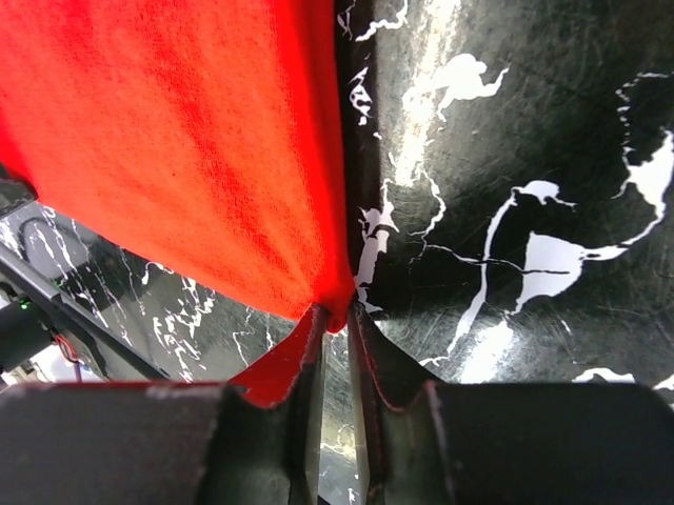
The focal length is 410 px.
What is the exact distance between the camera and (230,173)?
0.130m

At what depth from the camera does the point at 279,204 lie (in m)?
0.126

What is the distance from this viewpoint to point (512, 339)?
0.117 meters

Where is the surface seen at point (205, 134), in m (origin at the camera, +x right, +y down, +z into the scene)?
(-0.041, -0.038, 0.126)

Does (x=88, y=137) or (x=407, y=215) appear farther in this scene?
(x=88, y=137)

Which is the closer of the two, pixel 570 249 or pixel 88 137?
pixel 570 249

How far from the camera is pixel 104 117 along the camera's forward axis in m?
0.151

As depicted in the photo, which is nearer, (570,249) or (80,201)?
(570,249)

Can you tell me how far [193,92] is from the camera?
0.119 m

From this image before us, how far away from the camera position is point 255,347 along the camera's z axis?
0.707ft

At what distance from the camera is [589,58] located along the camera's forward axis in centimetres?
7.3

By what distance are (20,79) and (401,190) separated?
173 mm

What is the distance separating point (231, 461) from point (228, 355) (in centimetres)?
21.4

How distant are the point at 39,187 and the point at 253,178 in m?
0.189

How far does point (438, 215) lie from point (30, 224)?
1.182 feet

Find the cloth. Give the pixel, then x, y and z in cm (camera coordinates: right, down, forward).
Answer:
(263, 158), at (-2.2, -2.9, 11.9)

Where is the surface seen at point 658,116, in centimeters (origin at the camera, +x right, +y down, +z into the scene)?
(5.6, -2.5, 7.2)

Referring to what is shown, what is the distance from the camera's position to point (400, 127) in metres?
0.102
